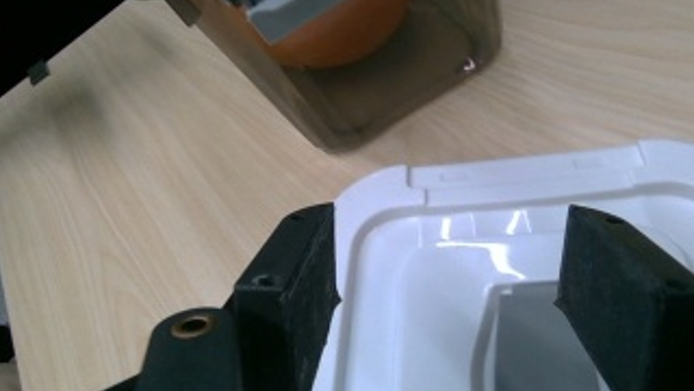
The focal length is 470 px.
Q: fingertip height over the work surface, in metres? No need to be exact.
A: about 0.09 metres
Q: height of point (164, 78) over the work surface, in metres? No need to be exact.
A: about 0.00 metres
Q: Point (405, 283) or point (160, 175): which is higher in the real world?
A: point (405, 283)
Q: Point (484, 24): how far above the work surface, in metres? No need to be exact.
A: about 0.03 metres
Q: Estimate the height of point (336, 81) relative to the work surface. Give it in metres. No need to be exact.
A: about 0.05 metres
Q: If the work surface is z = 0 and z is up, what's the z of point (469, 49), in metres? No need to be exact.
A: about 0.02 metres
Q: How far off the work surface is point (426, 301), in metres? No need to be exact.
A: about 0.03 metres
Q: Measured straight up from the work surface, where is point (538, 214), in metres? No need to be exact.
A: about 0.03 metres
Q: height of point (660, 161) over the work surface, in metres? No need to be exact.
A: about 0.02 metres
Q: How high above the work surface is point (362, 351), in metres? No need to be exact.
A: about 0.03 metres
